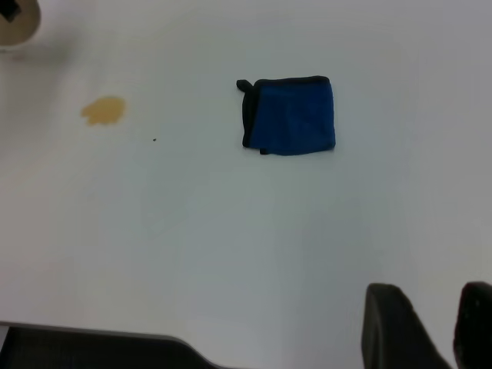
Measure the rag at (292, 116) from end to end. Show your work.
Real size ≈ 11.4 cm
Endpoints: (242, 119), (334, 114)
Size in the image = √((334 - 242)² + (119 - 114)²) = 92 px
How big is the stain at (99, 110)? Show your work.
Real size ≈ 5.8 cm
Endpoints: (80, 111), (125, 109)
Size in the image = √((125 - 80)² + (111 - 109)²) = 45 px
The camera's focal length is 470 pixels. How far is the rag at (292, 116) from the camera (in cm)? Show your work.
Distance from the camera = focal length × real size / size in the image = 470 × 11.4 / 92 = 58.2 cm
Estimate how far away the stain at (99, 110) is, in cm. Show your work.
Distance from the camera = focal length × real size / size in the image = 470 × 5.8 / 45 = 60.6 cm
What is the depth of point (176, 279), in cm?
50.2
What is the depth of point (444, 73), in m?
0.626
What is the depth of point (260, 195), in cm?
54.6
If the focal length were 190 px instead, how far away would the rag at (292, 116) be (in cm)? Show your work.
Distance from the camera = focal length × real size / size in the image = 190 × 11.4 / 92 = 23.5 cm
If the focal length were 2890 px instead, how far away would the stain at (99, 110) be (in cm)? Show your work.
Distance from the camera = focal length × real size / size in the image = 2890 × 5.8 / 45 = 372.5 cm
